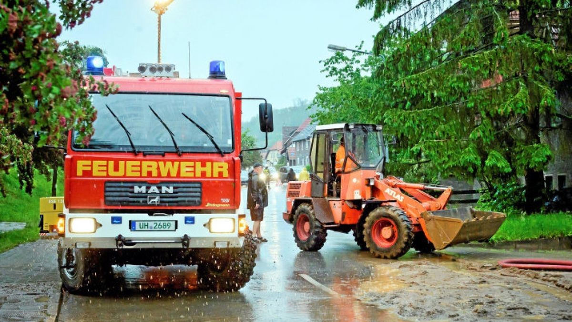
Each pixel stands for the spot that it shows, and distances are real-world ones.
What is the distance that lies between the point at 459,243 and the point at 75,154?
25.4 ft

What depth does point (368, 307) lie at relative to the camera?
958 cm

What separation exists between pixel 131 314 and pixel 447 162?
11.7 meters

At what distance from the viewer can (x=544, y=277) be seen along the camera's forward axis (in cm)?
1163

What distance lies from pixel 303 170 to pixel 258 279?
705 inches

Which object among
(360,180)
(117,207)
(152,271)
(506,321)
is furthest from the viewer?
(360,180)

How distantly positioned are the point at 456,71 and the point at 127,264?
1135cm

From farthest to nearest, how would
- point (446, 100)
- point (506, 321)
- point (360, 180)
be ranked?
point (446, 100) > point (360, 180) > point (506, 321)

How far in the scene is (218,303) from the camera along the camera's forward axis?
10.1 m

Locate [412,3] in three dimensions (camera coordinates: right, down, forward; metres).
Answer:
(3.38, -4.22, 21.95)

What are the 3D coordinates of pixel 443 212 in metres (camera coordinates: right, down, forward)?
(2.94, 0.96, 15.41)

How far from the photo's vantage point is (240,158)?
35.9 ft

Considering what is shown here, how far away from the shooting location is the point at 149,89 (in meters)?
11.0

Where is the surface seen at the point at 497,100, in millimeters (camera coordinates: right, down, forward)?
(4944, -1416, 19219)

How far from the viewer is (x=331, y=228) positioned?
17.3 m

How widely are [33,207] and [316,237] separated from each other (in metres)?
20.3

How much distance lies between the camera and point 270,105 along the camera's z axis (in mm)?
11250

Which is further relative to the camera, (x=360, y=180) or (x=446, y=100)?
(x=446, y=100)

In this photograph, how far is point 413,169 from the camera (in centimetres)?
2384

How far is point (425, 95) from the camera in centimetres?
2020

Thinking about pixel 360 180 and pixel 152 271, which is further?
pixel 360 180

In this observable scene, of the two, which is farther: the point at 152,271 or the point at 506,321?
the point at 152,271

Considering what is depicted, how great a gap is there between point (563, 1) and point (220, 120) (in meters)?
12.6
